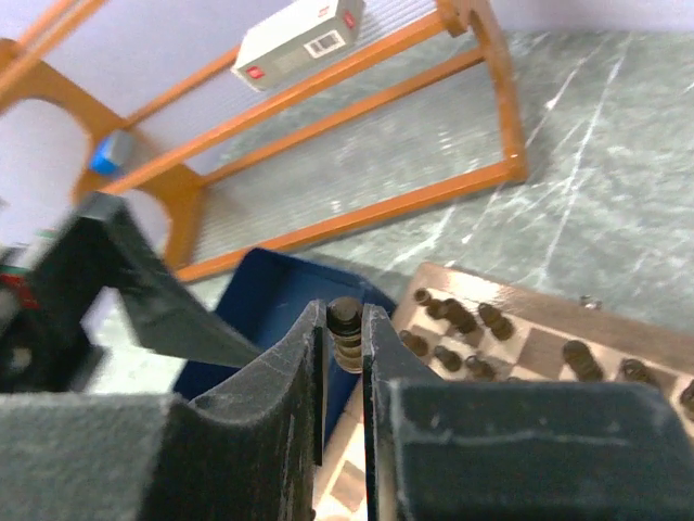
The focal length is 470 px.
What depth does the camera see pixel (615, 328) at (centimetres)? 29.6 cm
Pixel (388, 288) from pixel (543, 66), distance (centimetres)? 27.5 cm
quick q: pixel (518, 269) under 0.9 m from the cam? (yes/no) Yes
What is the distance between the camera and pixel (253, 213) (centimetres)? 64.9 cm
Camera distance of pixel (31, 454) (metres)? 0.033 m
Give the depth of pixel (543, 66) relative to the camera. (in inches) 18.3 in
